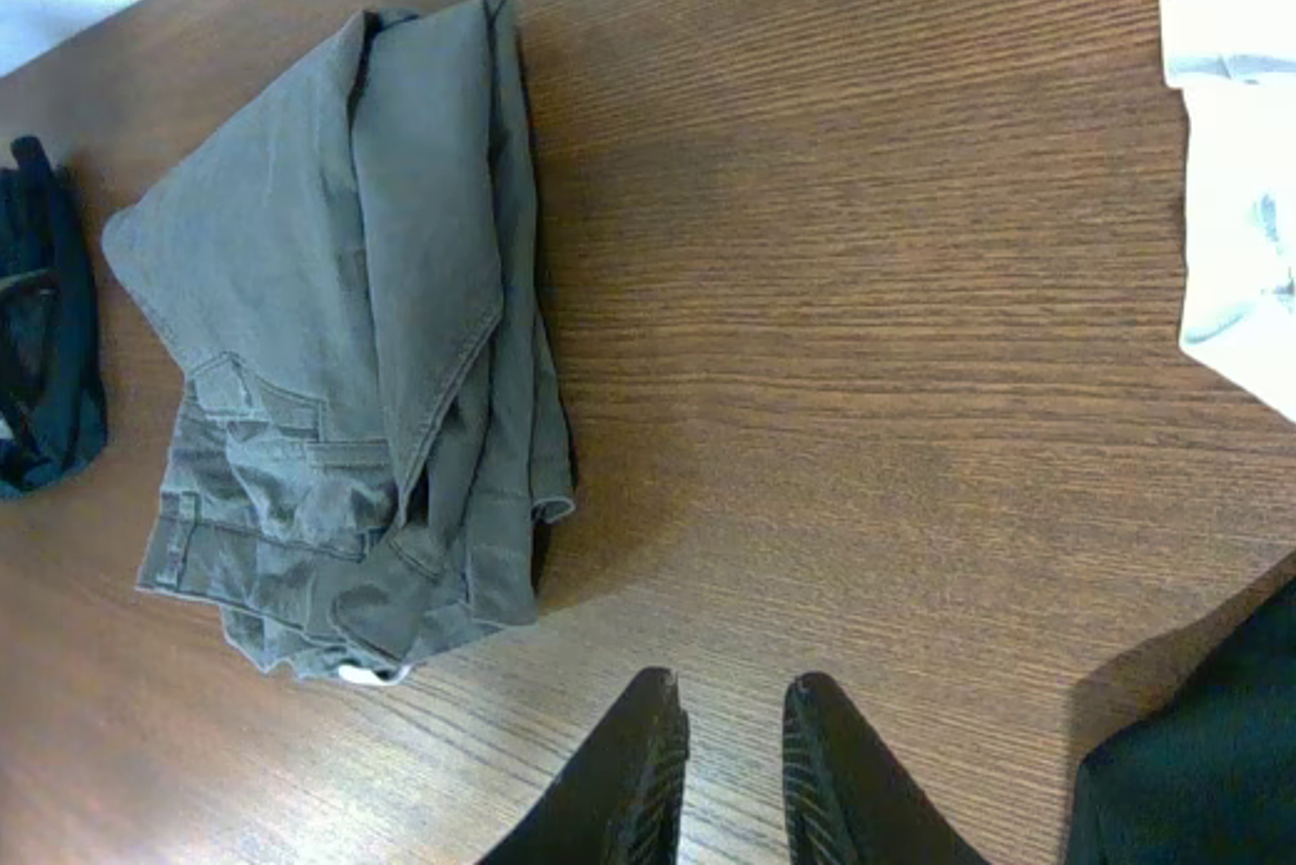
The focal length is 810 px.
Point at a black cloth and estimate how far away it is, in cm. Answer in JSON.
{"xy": [21, 370], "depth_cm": 42.8}
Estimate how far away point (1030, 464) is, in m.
0.233
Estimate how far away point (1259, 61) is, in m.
0.189
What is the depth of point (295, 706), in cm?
47.1
